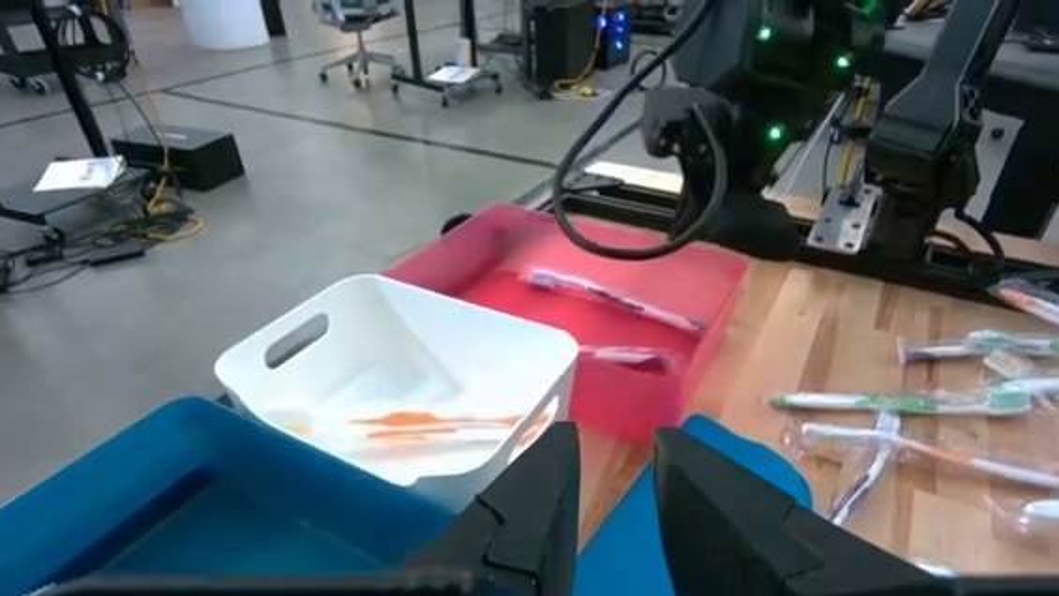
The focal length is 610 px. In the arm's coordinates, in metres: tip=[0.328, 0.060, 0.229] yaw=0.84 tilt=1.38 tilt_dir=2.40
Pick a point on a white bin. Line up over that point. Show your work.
White bin: at (387, 347)
Going straight down, the gripper lands: below the image
Offset right in the image ≈ -0.136 m
Offset up in the image ≈ 0.317 m
Image right, in the arm's axes = (cos(yaw), sin(yaw)) = (cos(0.84), sin(0.84)) = (0.667, 0.745)
Image up, in the arm's axes = (-sin(yaw), cos(yaw)) = (-0.745, 0.667)
Move = offset right × image right + offset up × image up = -0.136 × (0.667, 0.745) + 0.317 × (-0.745, 0.667) = (-0.327, 0.110) m
Target = tip + move = (0.328, 0.060) + (-0.327, 0.110) = (0.001, 0.170) m
Length of the move = √((-0.327)² + 0.110²) = 0.345 m
Lined up before the move (within 0.02 m)? 0.345 ≥ 0.02, so no
